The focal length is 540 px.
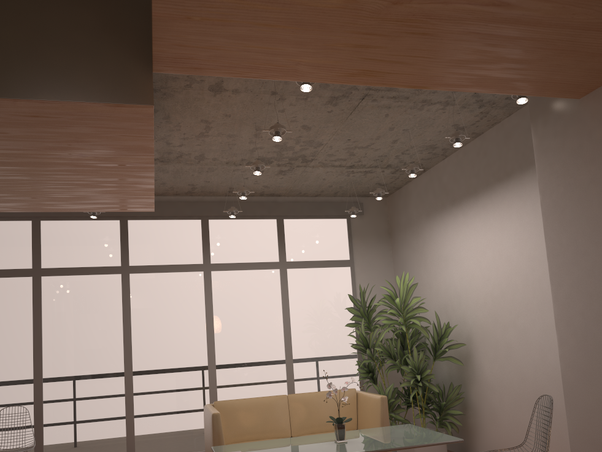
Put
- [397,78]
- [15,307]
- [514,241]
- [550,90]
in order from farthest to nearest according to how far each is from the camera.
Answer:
1. [15,307]
2. [514,241]
3. [550,90]
4. [397,78]

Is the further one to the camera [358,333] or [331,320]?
[331,320]

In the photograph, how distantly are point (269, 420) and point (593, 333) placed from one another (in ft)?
11.3

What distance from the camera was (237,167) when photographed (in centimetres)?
623

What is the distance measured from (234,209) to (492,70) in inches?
154

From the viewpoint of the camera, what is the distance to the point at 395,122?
5.25 metres

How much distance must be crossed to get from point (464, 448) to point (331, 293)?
2598 mm

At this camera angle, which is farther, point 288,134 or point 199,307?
point 199,307

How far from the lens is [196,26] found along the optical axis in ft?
8.04

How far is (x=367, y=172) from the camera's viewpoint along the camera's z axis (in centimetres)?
674

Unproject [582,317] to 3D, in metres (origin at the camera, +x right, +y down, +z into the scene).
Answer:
(1.79, 0.58, 3.40)

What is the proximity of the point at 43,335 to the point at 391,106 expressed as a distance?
188 inches

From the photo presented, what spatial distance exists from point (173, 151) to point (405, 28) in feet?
11.5

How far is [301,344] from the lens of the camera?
23.5 feet

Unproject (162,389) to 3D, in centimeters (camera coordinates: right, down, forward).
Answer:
(-173, 202, 657)

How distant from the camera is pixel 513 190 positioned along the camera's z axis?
5201 millimetres

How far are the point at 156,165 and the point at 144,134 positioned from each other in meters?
2.92

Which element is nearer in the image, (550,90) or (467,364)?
(550,90)

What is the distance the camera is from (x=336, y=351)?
7.25 meters

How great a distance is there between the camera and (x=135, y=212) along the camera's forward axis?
693 centimetres

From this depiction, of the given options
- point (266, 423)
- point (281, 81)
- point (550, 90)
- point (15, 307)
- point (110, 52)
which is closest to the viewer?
point (110, 52)

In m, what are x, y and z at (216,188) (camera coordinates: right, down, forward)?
(-1.08, -0.47, 6.96)

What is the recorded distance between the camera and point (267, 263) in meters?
7.27
